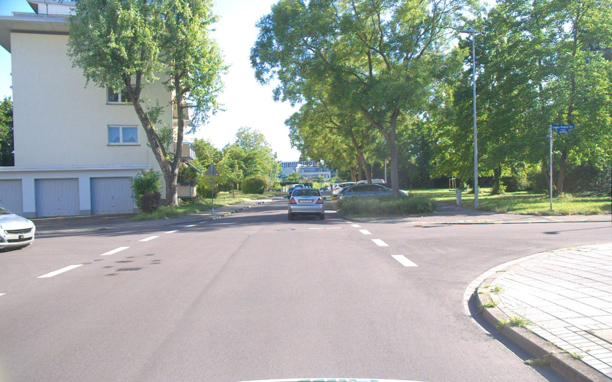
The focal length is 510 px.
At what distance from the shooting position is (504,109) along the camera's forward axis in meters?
31.9

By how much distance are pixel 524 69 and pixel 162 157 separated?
23.2 m

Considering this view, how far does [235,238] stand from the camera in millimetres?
15434

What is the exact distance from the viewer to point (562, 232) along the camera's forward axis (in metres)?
14.6

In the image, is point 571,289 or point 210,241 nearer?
point 571,289

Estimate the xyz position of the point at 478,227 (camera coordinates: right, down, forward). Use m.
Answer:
(5.51, 1.25, 16.94)

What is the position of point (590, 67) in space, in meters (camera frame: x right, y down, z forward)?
(14.81, -6.10, 27.31)

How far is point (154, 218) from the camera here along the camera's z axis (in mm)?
26014

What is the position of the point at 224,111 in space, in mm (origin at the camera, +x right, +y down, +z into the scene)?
(-5996, -5075, 35691)

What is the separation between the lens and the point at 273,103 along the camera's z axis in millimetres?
28288

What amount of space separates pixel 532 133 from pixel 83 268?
25.9 metres

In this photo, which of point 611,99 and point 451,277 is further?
point 611,99

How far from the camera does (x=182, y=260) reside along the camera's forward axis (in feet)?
36.4

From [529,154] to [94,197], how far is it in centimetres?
2518

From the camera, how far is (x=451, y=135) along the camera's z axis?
5213 cm

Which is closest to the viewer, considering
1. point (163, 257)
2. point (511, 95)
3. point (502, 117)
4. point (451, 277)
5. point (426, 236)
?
point (451, 277)

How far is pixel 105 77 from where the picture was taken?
30348 millimetres

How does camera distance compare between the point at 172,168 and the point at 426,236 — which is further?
the point at 172,168

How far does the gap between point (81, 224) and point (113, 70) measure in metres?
9.73

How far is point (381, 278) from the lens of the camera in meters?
8.44

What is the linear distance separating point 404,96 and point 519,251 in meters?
15.1

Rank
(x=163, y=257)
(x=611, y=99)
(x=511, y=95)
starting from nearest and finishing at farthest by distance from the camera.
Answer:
(x=163, y=257) → (x=611, y=99) → (x=511, y=95)

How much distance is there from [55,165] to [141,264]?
28.1 metres
